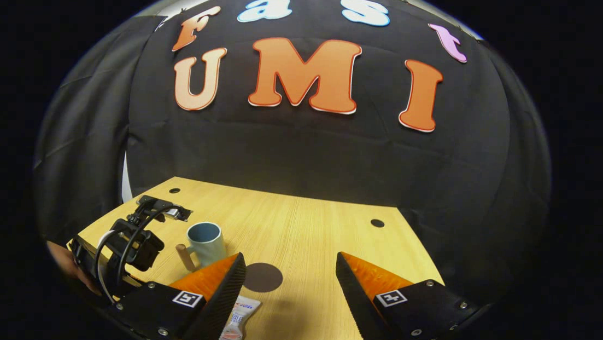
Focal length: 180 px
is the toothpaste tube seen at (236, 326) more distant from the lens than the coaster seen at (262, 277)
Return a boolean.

False

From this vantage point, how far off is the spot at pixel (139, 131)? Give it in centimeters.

Looks like 64.9 centimeters.

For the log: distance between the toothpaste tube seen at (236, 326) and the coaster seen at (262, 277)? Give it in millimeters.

About 140 millimeters, straight-line.

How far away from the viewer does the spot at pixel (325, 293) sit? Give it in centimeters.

Approximately 26.9 centimeters.

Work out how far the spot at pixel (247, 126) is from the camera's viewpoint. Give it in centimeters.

The depth is 61.2 centimeters.

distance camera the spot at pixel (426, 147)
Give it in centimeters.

51.9 centimeters from the camera.

